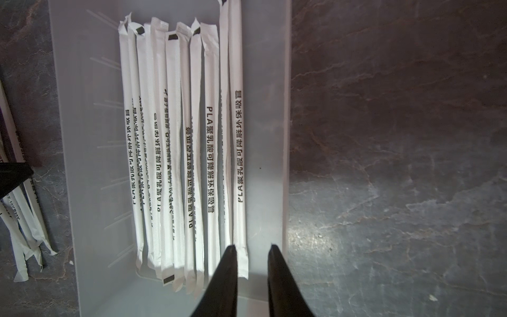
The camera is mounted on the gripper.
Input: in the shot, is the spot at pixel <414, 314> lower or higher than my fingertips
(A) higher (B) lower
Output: (B) lower
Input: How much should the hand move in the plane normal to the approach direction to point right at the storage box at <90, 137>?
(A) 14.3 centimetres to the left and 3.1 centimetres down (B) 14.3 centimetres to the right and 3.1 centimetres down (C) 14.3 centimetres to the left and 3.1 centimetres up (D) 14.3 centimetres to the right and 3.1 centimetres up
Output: (C) 14.3 centimetres to the left and 3.1 centimetres up
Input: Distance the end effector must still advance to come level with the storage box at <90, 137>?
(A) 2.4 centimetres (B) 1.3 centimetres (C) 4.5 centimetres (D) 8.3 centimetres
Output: (D) 8.3 centimetres
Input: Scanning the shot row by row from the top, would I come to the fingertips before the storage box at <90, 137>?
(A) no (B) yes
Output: (A) no
